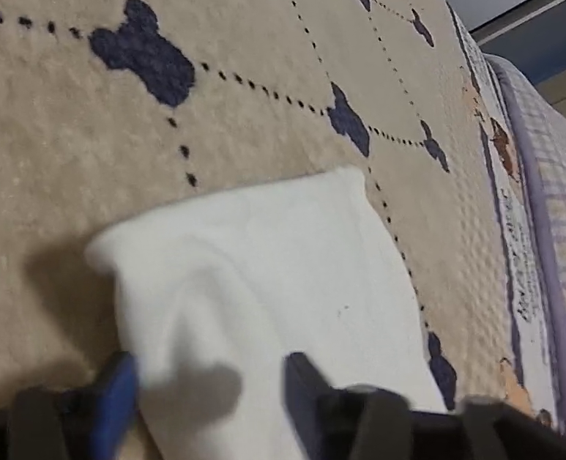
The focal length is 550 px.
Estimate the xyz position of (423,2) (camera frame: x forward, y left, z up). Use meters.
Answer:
(0.918, -0.266, 0.410)

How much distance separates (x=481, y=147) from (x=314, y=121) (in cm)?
52.4

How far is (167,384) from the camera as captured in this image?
162 mm

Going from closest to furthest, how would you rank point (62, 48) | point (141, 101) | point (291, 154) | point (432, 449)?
1. point (432, 449)
2. point (62, 48)
3. point (141, 101)
4. point (291, 154)

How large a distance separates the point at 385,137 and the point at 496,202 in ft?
1.181

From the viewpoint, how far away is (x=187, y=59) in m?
0.282

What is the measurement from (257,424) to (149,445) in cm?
3.9

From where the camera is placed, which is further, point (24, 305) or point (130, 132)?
point (130, 132)

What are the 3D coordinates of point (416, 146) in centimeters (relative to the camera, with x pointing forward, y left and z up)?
(54.8, -13.8, 8.4)

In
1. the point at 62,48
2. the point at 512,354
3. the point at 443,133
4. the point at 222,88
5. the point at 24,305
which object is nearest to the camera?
the point at 24,305

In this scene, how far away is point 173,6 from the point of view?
293 millimetres

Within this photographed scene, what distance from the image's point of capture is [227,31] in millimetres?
330

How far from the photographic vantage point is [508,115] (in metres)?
1.179

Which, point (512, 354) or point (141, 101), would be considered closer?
point (141, 101)

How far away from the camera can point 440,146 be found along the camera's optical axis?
62.6 centimetres

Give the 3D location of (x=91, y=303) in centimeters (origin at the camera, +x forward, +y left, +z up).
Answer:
(18.2, 6.7, -2.6)

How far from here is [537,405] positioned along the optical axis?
1.933 ft

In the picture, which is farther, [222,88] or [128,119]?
[222,88]

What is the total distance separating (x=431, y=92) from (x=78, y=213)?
0.599 m

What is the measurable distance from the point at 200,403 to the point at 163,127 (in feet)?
0.439

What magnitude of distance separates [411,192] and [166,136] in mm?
291

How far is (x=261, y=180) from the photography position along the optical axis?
0.965 ft

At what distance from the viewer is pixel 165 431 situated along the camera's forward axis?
0.164 meters
